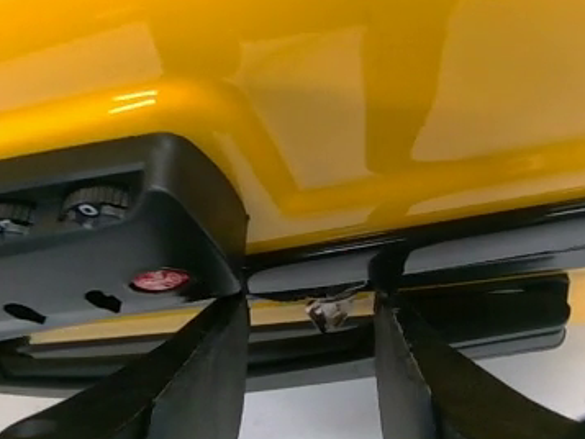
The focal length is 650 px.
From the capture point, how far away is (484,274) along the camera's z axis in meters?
0.143

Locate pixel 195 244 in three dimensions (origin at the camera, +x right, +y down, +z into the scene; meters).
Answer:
(-0.016, 0.004, 0.109)

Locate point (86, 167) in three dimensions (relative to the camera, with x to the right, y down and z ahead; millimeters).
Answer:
(-31, -8, 100)

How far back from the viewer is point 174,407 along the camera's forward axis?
8.6 centimetres

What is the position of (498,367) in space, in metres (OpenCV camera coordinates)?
(0.078, 0.056, 0.241)

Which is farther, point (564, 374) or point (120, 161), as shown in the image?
point (564, 374)

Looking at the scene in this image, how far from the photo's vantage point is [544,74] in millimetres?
94

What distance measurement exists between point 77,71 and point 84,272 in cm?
3.9

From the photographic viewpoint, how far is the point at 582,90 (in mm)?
98

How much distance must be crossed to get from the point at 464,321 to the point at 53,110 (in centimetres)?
11.0

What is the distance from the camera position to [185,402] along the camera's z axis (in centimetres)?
9.1

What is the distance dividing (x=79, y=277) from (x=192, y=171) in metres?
0.032

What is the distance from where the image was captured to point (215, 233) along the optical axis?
0.360 feet

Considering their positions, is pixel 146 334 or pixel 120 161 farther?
pixel 146 334

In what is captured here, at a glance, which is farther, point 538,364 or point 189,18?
point 538,364

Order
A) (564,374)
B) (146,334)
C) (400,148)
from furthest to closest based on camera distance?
(564,374), (146,334), (400,148)

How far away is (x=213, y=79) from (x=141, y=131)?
1.5 cm

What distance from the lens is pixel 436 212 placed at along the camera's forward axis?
0.129 metres

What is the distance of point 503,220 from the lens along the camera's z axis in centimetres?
13.0

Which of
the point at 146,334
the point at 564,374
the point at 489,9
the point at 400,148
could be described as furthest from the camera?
the point at 564,374

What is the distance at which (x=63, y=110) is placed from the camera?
3.82 inches

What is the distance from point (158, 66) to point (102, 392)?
0.148 feet

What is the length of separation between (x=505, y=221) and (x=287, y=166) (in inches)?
1.90
